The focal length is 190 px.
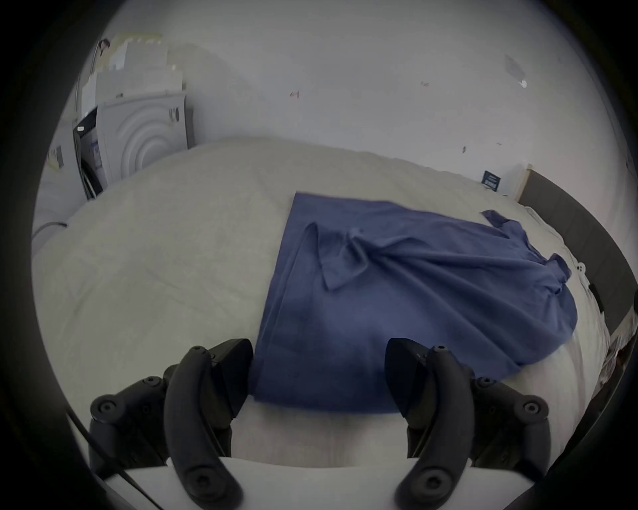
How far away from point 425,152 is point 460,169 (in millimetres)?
267

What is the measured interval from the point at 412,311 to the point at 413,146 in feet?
3.337

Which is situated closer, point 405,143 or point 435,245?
point 435,245

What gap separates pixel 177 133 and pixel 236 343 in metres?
1.117

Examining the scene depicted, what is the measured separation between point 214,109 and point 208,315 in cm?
119.0

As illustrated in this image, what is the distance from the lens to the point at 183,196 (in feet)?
0.839

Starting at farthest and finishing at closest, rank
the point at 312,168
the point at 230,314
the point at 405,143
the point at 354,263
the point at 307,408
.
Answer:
the point at 405,143 → the point at 312,168 → the point at 354,263 → the point at 230,314 → the point at 307,408

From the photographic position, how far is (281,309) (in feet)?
0.449

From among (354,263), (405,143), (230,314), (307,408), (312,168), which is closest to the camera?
(307,408)

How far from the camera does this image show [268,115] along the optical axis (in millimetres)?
786

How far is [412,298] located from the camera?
0.526ft

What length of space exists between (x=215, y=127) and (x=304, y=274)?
1.159 metres

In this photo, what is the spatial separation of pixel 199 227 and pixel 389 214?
254 millimetres

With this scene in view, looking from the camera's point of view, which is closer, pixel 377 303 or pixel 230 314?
pixel 230 314

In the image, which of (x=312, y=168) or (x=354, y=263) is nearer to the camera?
(x=354, y=263)

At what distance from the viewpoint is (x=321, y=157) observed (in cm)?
51.1

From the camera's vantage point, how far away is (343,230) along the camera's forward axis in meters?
0.214

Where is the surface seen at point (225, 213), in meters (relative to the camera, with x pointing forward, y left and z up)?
(0.222, 0.122, 0.054)

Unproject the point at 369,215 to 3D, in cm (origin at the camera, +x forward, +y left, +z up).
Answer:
(24.8, -6.8, 5.4)

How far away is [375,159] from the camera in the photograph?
2.123 ft

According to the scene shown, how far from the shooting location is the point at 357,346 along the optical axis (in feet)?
0.406

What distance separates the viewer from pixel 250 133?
84.9 centimetres

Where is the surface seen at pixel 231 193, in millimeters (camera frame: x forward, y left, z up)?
(266, 138, 97)
